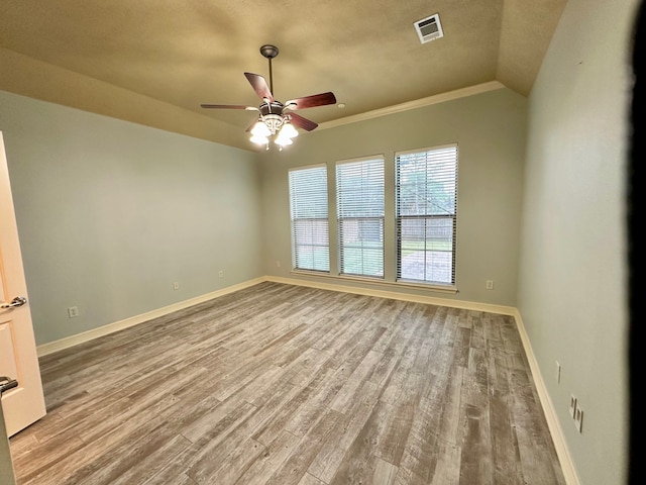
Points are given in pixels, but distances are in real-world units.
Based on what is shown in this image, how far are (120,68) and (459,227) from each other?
4341 mm

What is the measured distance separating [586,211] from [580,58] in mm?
822

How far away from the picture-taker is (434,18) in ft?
6.76

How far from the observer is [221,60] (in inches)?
98.7

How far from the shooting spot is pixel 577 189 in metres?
1.32

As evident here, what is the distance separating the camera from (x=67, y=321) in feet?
9.67

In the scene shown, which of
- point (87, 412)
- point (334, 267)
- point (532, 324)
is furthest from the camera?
point (334, 267)

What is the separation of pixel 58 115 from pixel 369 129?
12.8 ft

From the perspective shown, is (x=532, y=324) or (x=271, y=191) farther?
(x=271, y=191)

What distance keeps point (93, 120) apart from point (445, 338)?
4853 millimetres

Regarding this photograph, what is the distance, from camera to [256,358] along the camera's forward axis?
2.57 meters

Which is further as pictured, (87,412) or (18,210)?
(18,210)

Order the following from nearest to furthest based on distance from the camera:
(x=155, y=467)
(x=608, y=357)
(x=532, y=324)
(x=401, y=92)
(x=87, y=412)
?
(x=608, y=357)
(x=155, y=467)
(x=87, y=412)
(x=532, y=324)
(x=401, y=92)

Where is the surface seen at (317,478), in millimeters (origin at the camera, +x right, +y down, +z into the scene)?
(-30, 1258, 1372)

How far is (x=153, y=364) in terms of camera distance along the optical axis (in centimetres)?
253

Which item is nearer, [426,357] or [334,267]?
[426,357]

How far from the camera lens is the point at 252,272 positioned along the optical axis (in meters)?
5.39

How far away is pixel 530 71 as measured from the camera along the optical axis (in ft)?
8.13

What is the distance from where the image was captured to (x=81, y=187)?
305 cm

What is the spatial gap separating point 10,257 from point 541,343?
154 inches

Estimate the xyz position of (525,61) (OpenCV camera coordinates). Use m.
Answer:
(1.87, -1.67, 2.38)

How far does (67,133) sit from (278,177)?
306 centimetres

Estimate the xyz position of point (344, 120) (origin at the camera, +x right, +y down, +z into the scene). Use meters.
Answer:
(0.36, -2.03, 4.29)
